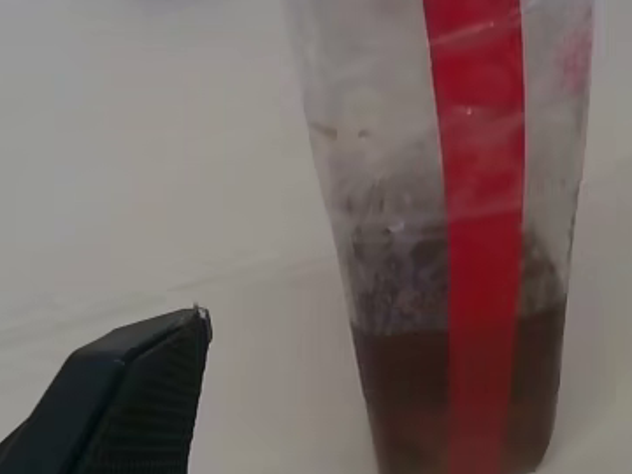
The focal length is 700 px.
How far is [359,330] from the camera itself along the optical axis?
5.53 inches

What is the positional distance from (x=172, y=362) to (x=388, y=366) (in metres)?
0.06

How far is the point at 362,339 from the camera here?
0.460 ft

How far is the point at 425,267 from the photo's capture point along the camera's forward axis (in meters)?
0.13

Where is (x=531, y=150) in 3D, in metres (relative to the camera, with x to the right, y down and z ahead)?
(0.036, -0.015, 0.114)

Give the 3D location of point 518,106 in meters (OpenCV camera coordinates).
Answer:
(0.033, -0.021, 0.109)

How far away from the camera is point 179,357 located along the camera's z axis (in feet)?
0.30

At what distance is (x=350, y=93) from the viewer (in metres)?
0.11

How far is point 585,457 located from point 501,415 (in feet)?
0.10

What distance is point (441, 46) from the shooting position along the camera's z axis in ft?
0.34

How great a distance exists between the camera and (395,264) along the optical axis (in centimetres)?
12.6

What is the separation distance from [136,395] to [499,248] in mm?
72

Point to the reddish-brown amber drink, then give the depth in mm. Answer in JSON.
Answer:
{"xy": [452, 402], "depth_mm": 142}

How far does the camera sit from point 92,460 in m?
0.07
